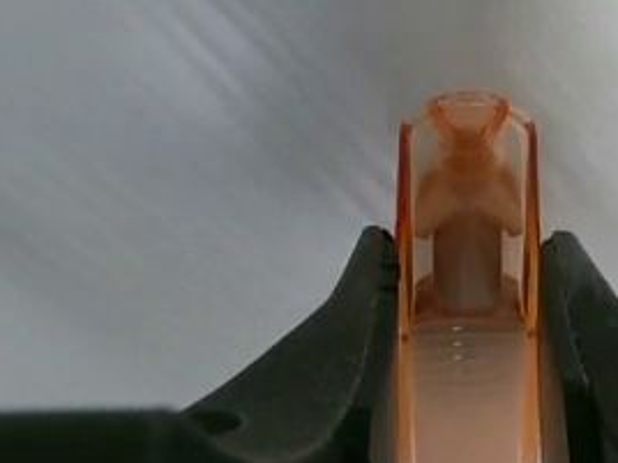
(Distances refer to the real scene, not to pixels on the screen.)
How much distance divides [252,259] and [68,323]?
1.60 inches

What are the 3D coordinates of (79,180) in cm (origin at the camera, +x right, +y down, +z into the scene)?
(-4.0, -0.9, 17.1)

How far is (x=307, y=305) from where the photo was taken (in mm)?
181

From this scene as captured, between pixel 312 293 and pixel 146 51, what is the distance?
0.056 meters

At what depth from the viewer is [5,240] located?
181mm

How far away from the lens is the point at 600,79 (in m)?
0.144

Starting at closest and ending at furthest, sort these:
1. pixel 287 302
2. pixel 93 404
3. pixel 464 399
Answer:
pixel 464 399
pixel 287 302
pixel 93 404

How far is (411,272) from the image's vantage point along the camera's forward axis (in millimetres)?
122

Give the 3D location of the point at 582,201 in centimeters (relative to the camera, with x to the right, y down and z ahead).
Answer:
(4.9, -0.5, 15.9)

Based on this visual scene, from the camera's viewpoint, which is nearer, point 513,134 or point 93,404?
point 513,134

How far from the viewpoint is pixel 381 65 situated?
0.149 m

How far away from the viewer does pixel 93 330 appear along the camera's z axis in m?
0.192

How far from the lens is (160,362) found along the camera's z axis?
0.195 metres

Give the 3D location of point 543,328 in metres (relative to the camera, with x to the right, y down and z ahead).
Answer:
(0.026, 0.011, 0.099)

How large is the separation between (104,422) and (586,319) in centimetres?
7.3

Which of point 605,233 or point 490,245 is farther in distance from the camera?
point 605,233

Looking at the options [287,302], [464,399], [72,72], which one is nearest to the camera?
[464,399]

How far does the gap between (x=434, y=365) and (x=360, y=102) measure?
7.1 cm

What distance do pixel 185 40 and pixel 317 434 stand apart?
3.68 inches

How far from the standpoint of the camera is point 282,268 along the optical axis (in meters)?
0.176

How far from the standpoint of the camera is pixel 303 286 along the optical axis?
178 millimetres
